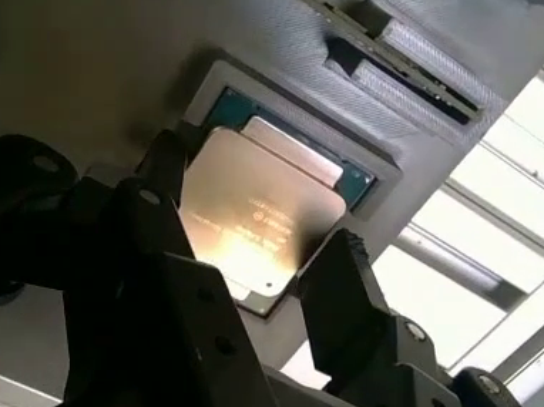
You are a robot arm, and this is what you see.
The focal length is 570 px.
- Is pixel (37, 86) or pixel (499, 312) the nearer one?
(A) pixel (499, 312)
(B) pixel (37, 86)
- B
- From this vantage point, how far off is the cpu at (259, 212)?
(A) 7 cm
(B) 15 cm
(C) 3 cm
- B
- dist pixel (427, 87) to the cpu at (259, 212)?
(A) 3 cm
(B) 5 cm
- B
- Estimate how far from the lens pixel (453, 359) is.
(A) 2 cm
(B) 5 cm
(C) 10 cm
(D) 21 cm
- D
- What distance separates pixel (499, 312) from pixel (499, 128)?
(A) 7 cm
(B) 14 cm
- A
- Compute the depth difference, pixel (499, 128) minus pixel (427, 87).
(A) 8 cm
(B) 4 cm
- B
